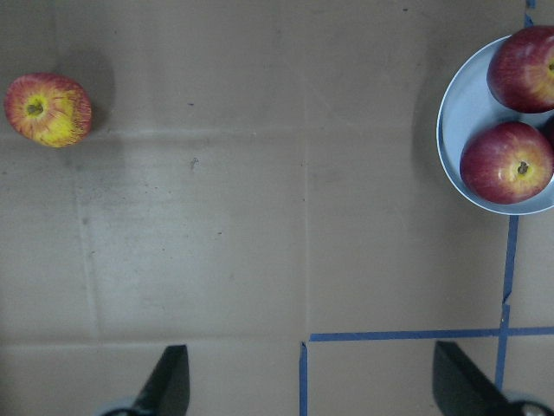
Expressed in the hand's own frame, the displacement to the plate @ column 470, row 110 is nineteen centimetres right, fourteen centimetres up and twenty-seven centimetres forward.
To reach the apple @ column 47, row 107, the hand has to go left.
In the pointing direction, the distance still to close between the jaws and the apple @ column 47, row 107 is twenty-two centimetres.
